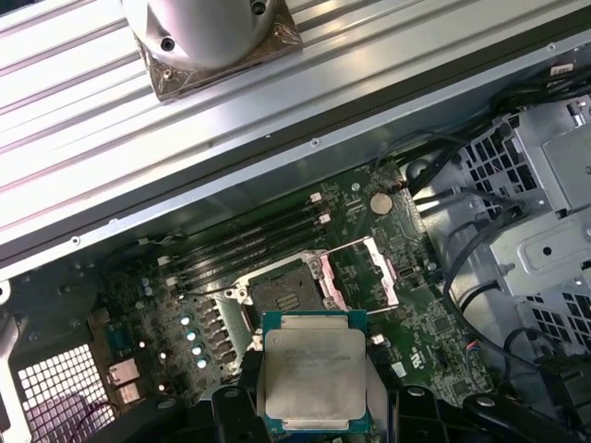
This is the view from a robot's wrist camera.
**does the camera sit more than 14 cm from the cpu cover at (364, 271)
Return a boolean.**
True

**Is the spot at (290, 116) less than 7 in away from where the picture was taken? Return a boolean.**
False

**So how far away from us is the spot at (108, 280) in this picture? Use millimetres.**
341 mm

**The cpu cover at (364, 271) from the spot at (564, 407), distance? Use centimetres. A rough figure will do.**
18 cm

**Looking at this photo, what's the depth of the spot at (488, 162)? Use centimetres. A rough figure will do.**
31 cm

